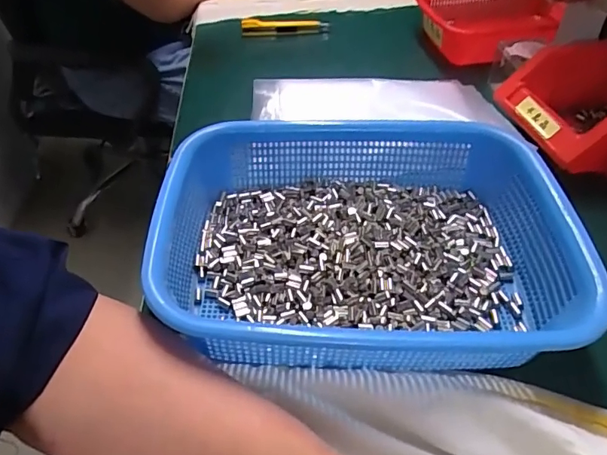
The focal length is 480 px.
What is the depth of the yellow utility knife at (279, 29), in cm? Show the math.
Opposite edges: (241, 27), (329, 27)
Actual size parallel to the image plane: about 12.9 cm
Size in pixels = 329 - 241 = 88 px
Depth = focal length * actual size / size in pixels = 480 * 12.9 / 88 = 70.4 cm
